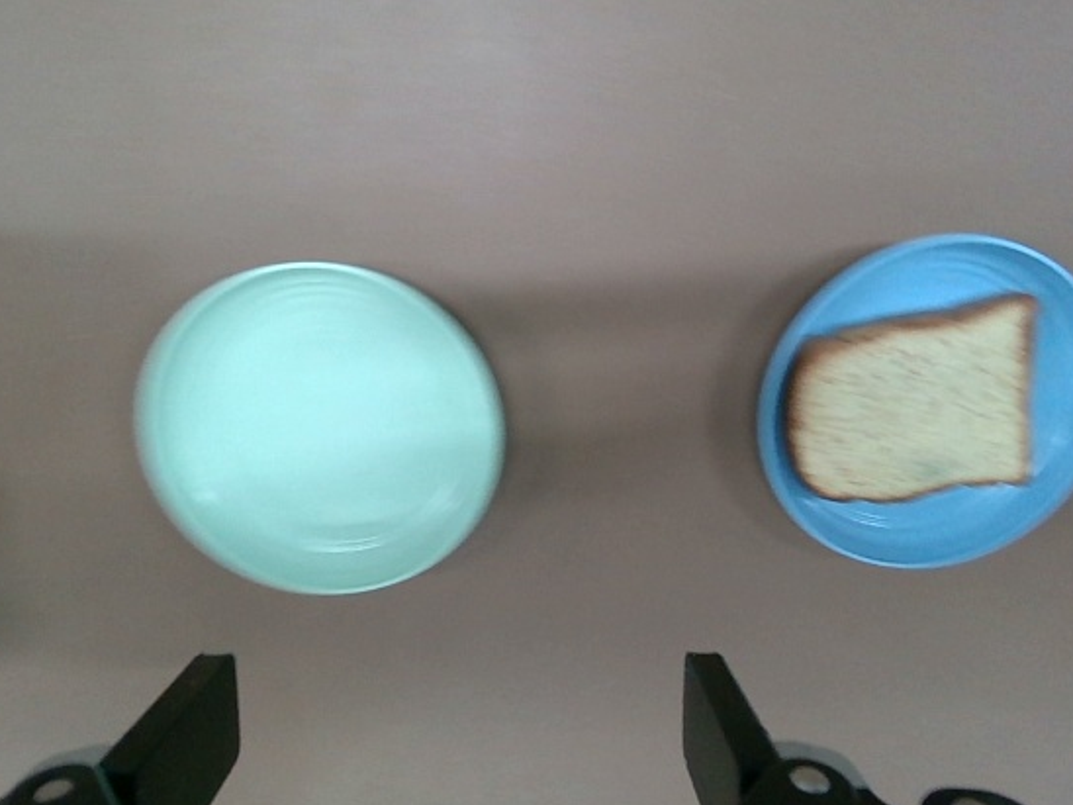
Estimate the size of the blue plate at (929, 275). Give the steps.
Physical span ≈ 19.8 cm
Edge pixels: (807, 531), (1066, 272)
Span in the image = √((1066 - 807)² + (531 - 272)²) = 366 px
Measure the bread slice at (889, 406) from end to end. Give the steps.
Physical span ≈ 13.8 cm
Edge pixels: (787, 422), (1031, 386)
Span in the image = √((1031 - 787)² + (422 - 386)²) = 247 px
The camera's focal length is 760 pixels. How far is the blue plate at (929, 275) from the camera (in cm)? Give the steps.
Distance = focal length × physical span / span in the image = 760 × 19.8 / 366 = 41.1 cm
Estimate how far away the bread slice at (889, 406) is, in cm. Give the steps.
Distance = focal length × physical span / span in the image = 760 × 13.8 / 247 = 42.5 cm
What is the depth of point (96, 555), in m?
0.473
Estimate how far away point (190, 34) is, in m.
0.387
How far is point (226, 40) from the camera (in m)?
0.388
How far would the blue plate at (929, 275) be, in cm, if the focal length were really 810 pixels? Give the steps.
Distance = focal length × physical span / span in the image = 810 × 19.8 / 366 = 43.8 cm
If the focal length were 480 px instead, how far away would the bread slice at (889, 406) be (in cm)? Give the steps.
Distance = focal length × physical span / span in the image = 480 × 13.8 / 247 = 26.8 cm
